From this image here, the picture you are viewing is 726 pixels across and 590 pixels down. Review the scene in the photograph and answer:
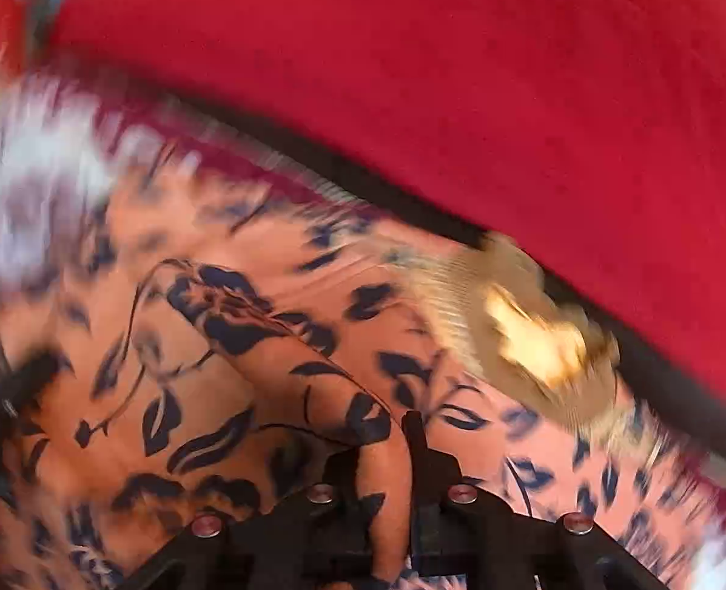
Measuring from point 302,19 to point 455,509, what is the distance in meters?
0.257

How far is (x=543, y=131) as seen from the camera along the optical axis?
0.167m

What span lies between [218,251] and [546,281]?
6.49 inches

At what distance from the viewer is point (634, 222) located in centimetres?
16.1

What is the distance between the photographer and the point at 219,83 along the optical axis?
0.215 m

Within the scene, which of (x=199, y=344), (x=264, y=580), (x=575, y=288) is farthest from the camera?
(x=575, y=288)

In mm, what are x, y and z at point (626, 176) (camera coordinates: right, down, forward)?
(141, -67, 157)

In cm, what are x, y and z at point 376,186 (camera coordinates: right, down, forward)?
(0.7, -6.2, 20.6)

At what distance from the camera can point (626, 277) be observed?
16.9cm

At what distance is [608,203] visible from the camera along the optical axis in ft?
0.539

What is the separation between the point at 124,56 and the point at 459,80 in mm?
280

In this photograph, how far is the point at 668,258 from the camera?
0.158 m

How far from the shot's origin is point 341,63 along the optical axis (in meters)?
0.190

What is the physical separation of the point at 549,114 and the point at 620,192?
5.7 centimetres

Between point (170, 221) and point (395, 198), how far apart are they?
12.0 cm

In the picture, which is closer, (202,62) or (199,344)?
(199,344)

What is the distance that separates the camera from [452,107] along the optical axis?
18.0 cm

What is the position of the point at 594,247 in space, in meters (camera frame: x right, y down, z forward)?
(0.124, -0.027, 0.172)

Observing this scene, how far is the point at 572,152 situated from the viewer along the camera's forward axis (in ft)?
0.540

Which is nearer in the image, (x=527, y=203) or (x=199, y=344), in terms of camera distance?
(x=199, y=344)

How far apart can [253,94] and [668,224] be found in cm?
26.5

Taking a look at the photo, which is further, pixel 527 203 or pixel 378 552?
pixel 527 203

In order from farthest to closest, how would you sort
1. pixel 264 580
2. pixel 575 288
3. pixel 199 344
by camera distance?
pixel 575 288 → pixel 199 344 → pixel 264 580
